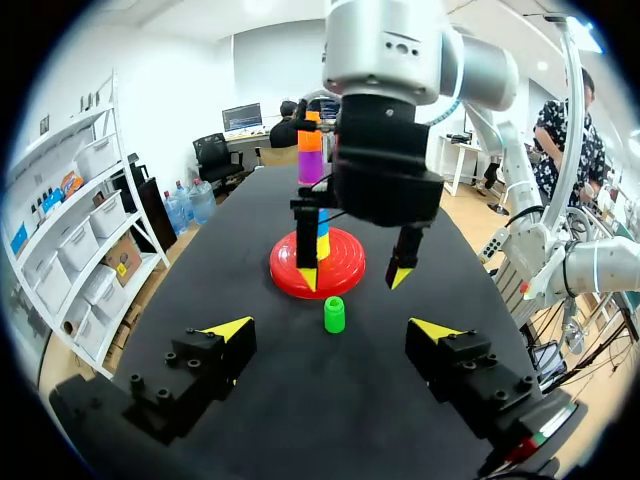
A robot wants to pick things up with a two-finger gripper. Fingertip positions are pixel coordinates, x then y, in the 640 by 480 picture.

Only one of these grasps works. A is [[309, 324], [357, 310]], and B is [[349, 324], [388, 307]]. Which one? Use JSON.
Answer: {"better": "A", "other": "finger_hits_object"}

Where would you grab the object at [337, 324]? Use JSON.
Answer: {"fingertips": [[317, 318], [352, 317]]}

